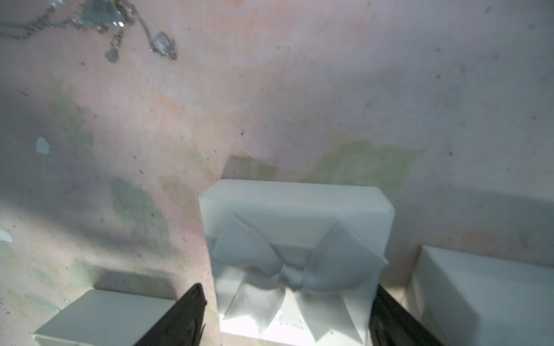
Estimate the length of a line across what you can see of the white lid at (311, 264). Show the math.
Actual size ≈ 6.9 cm
Opposite edges: (210, 259), (383, 268)
Size in the image = √((383 − 210)² + (268 − 259)²) = 173 px
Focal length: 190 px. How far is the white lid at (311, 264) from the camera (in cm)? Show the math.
Distance = focal length × actual size / size in the image = 190 × 6.9 / 173 = 7.6 cm
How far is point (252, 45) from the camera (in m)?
0.079
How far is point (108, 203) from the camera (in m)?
0.117
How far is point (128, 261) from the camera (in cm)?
13.0
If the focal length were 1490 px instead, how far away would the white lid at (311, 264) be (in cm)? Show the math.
Distance = focal length × actual size / size in the image = 1490 × 6.9 / 173 = 59.4 cm
